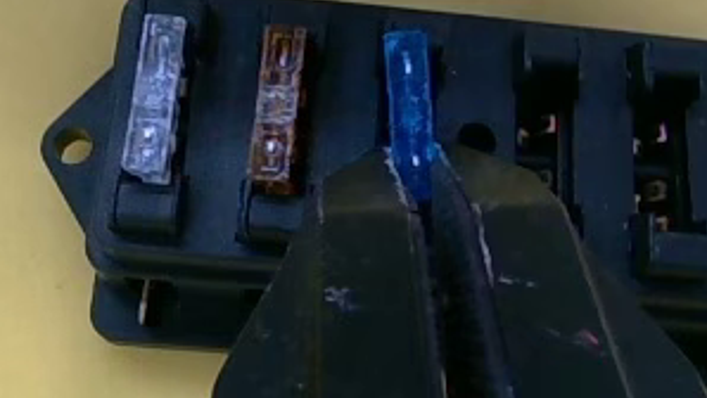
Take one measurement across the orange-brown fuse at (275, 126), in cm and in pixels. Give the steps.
True size ≈ 2.0 cm
Edges: (268, 190), (286, 28)
Apparent size = √((286 − 268)² + (190 − 28)²) = 163 px
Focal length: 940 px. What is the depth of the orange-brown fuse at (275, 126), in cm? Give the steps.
Depth = focal length × true size / apparent size = 940 × 2.0 / 163 = 11.5 cm
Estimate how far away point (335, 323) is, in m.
0.065
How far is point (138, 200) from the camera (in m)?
0.103
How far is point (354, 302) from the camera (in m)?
0.067
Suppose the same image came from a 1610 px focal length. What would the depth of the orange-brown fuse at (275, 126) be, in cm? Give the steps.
Depth = focal length × true size / apparent size = 1610 × 2.0 / 163 = 19.8 cm
